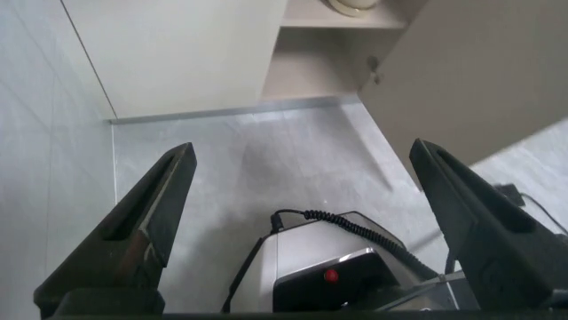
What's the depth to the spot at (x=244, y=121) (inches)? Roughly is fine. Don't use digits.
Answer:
Thirty-nine inches.
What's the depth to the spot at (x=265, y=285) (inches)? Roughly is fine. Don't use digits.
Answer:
Twenty-two inches.
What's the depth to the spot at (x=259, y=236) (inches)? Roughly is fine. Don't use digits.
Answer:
Thirty-four inches.
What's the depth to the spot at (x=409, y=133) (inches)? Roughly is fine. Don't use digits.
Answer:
Thirty-five inches.
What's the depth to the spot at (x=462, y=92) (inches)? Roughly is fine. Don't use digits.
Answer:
Twenty-seven inches.
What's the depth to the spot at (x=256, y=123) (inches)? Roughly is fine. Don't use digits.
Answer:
Forty inches.
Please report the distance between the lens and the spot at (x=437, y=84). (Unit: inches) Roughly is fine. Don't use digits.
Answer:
Twenty-nine inches.
